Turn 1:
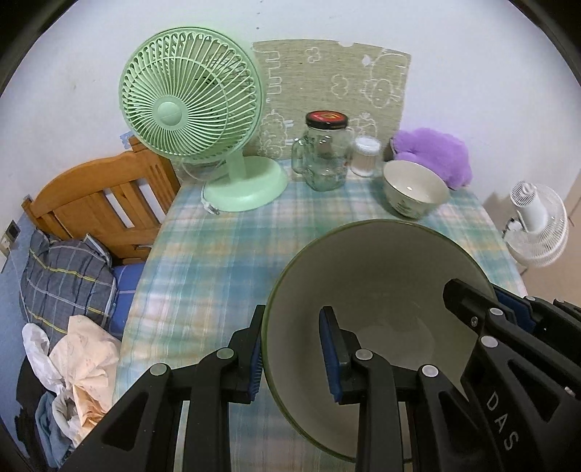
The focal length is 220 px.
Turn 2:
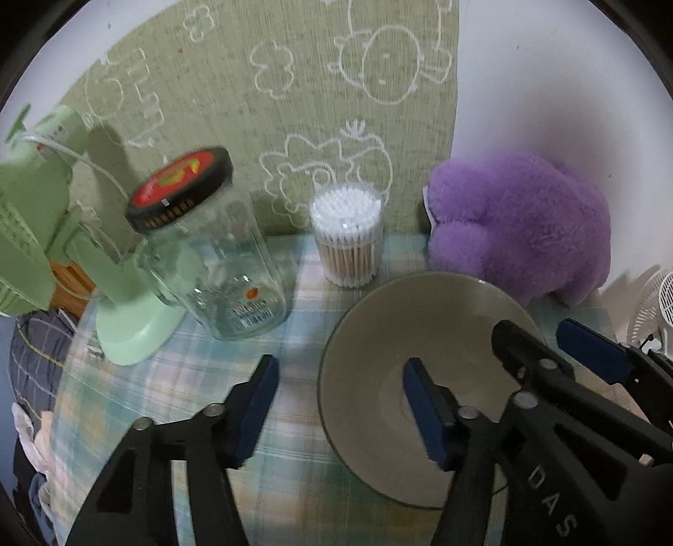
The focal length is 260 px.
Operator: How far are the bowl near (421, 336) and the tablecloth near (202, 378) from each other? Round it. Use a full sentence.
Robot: distance from the bowl near (421, 336) to the tablecloth near (202, 378) is roughly 18 cm
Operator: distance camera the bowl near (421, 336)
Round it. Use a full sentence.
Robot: From the lens, the bowl near (421, 336) is about 15 cm away.
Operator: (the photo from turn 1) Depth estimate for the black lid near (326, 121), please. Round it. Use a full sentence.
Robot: The distance between the lens and the black lid near (326, 121) is 30 cm.
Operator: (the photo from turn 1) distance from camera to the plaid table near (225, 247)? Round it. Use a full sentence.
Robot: As far as I can tell, the plaid table near (225, 247) is 34 cm from the camera.
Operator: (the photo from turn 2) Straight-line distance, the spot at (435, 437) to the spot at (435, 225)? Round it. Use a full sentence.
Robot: distance from the spot at (435, 437) to the spot at (435, 225) is roughly 17 cm
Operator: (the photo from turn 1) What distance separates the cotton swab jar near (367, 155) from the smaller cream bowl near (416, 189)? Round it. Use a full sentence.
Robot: The estimated distance from the smaller cream bowl near (416, 189) to the cotton swab jar near (367, 155) is 12 cm.
